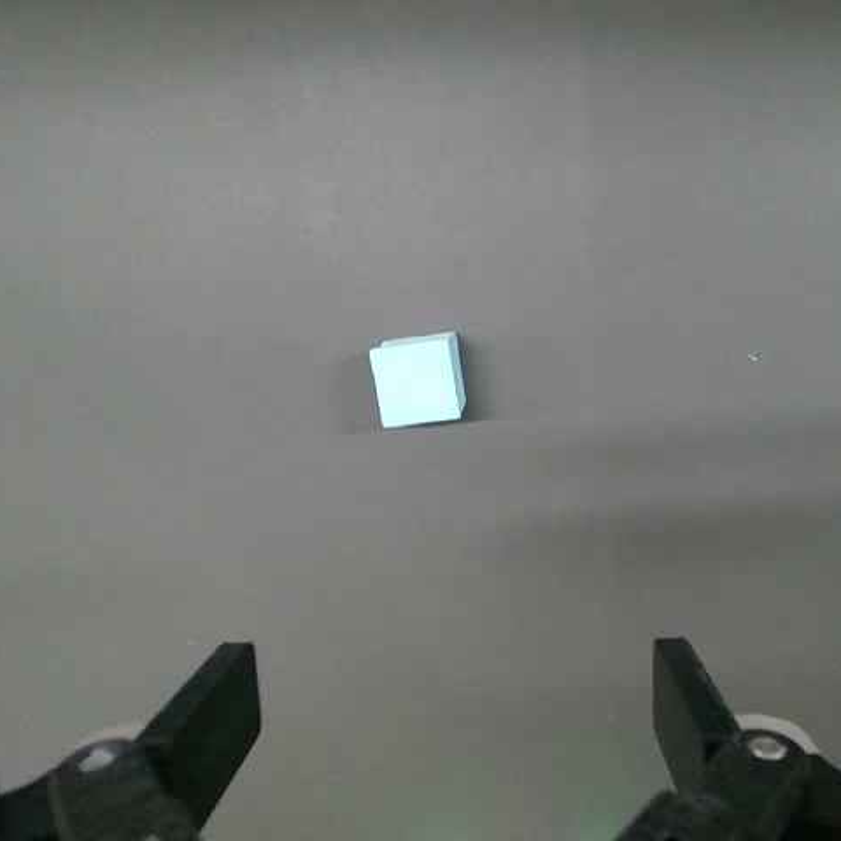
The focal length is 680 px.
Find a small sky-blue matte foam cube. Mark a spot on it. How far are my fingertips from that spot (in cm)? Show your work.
Where the fingertips would meet: pixel (458, 684), depth ≈ 16.4 cm
Small sky-blue matte foam cube: pixel (419, 384), depth ≈ 49.5 cm
Forward = object depth - fingertip depth = 49.5 - 16.4 = 33.1 cm
Right of the fingertips ≈ -4.9 cm
Down from the fingertips ≈ -9.4 cm
Total distance = sqrt(forward^2 + right^2 + down^2) = sqrt(33.1^2 + (-4.9)^2 + (-9.4)^2) = 34.8 cm
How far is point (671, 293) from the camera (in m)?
0.54
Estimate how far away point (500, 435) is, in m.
0.56
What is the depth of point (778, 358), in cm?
54.7
